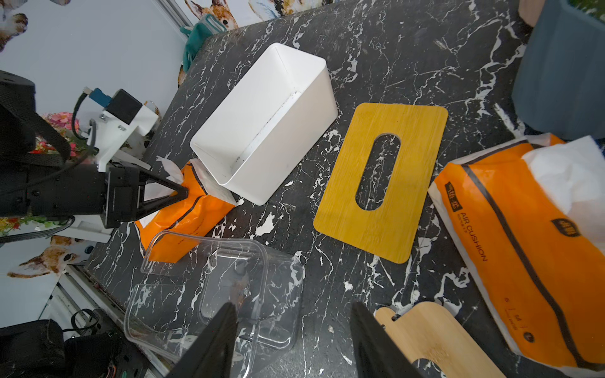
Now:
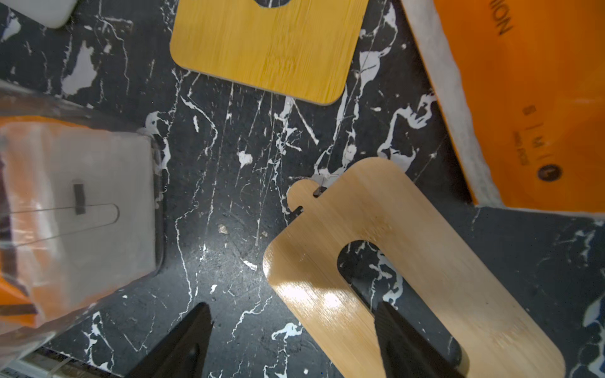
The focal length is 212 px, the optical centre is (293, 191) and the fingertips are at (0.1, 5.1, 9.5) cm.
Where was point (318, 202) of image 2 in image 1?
[395, 324]
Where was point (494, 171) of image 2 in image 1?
[508, 328]
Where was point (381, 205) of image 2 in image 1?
[439, 336]
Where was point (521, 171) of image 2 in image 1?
[515, 332]
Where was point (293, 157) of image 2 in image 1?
[378, 291]
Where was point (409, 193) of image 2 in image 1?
[459, 332]
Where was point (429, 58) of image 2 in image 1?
[460, 250]
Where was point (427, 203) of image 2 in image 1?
[473, 341]
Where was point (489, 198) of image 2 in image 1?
[514, 347]
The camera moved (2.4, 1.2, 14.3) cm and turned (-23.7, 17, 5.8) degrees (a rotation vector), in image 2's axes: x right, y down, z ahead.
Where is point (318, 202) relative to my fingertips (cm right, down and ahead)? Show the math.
Match in image 1: (395, 324)
Lens distortion: small
With the camera's turn undone = (395, 324) rotated by (23.7, -17, -5.8) degrees = (323, 211)
Shift in y = 211 - 202 = 9 px, too small to triangulate
Estimated depth ≈ 14.0 cm
Right of the camera = (x - centre x) × depth / focal length = (318 - 293) × 14.0 / 212 = 1.7 cm
Down from the camera = (y - centre y) × depth / focal length = (202 - 191) × 14.0 / 212 = 0.7 cm
From the fingertips = (right, down, depth) - fingertips = (1.7, 0.7, 14.0) - (0.1, 5.1, 9.5) = (1.6, -4.4, 4.5) cm
Would closing now pinch that exact spot? no
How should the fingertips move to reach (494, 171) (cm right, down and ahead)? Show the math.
Match in image 1: (508, 328)
Lens distortion: small
With the camera's turn undone = (508, 328) rotated by (23.7, -17, -5.8) degrees = (396, 198)
Shift in x = 396 - 494 = -98 px
Pixels from centre = 396 - 293 = 103 px
Depth = (focal length × move right - pixels from centre × move ahead) / shift = (212 × 2.4 - 103 × 14.3) / (-98) = (508.8 - 1472.9) / (-98) = -964.1 / (-98) = 9.8 cm
Right of the camera = (x - centre x) × depth / focal length = (494 - 293) × 9.8 / 212 = 9.3 cm
Down from the camera = (y - centre y) × depth / focal length = (171 - 191) × 9.8 / 212 = -0.9 cm
From the fingertips = (right, down, depth) - fingertips = (9.3, -0.9, 9.8) - (0.1, 5.1, 9.5) = (9.2, -6.0, 0.3) cm
Would closing now pinch that exact spot? no
